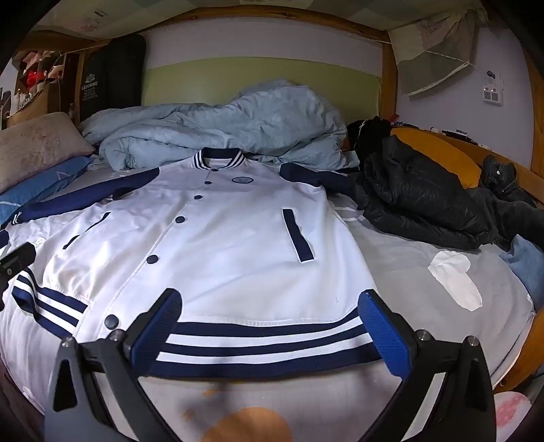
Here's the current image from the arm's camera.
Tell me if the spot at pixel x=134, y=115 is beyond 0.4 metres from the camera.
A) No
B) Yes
B
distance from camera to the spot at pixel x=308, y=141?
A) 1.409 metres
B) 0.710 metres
B
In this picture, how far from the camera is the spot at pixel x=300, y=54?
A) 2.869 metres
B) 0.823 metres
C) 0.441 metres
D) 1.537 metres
B
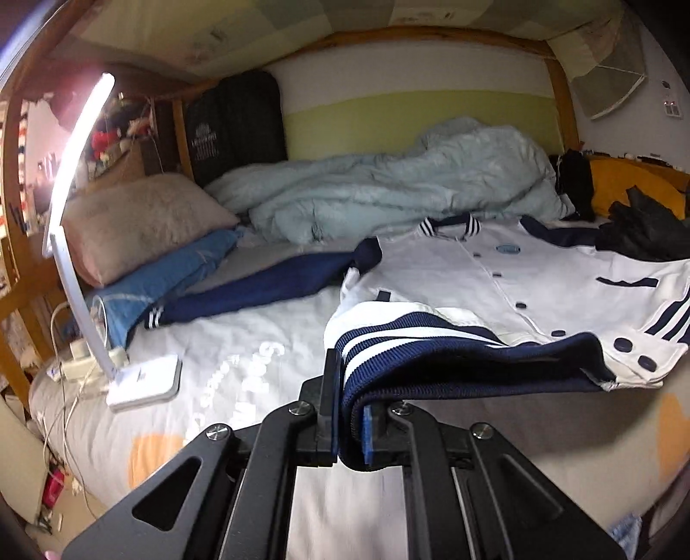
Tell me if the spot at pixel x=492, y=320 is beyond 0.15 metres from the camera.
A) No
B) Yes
B
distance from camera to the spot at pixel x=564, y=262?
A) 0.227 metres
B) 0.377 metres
B
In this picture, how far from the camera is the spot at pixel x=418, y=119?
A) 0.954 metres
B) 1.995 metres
A
